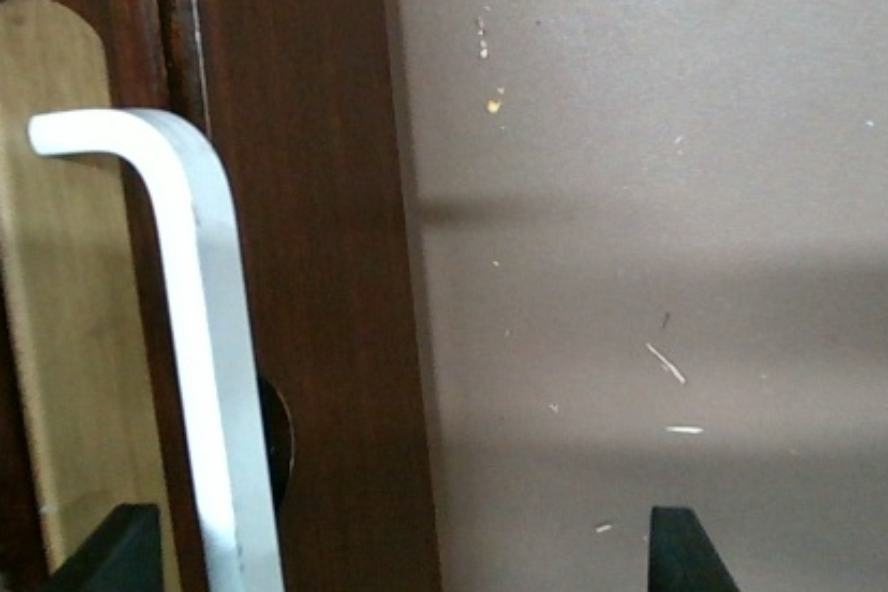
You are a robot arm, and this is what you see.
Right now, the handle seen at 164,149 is 8.7 centimetres from the gripper tips.
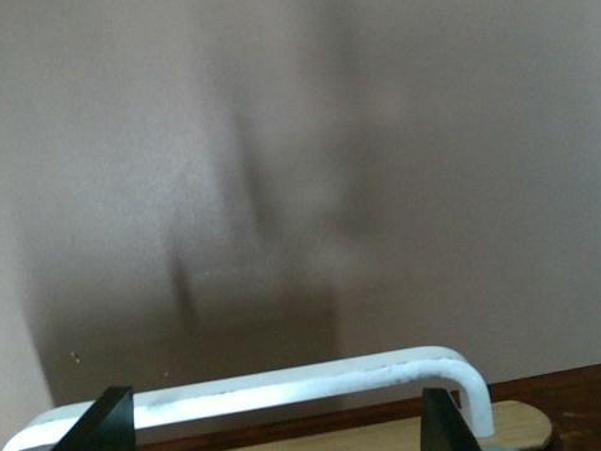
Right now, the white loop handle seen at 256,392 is 0.8 centimetres from the gripper tips.
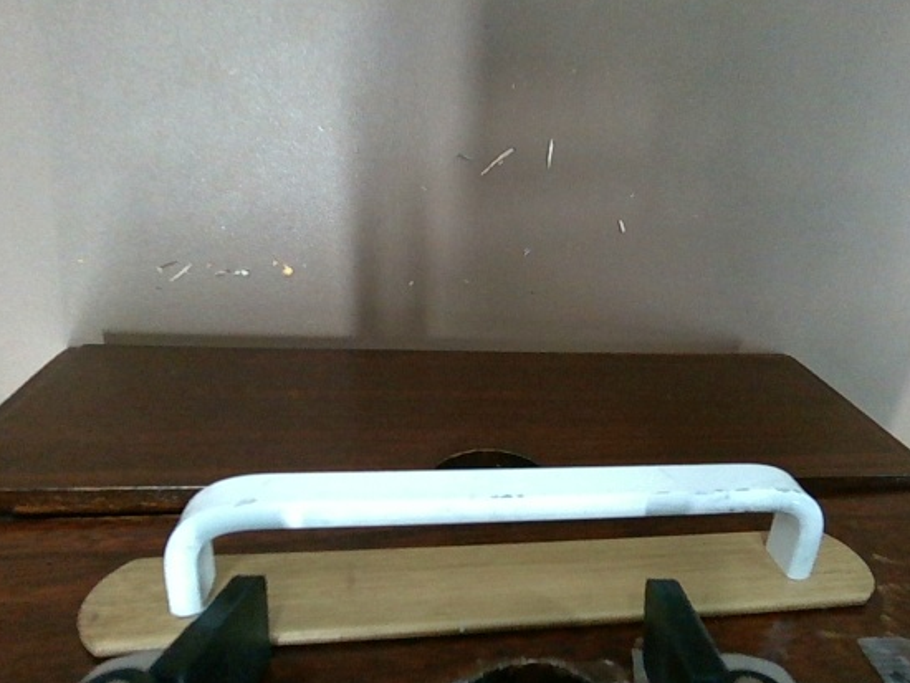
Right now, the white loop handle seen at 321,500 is 4.6 centimetres from the gripper tips.
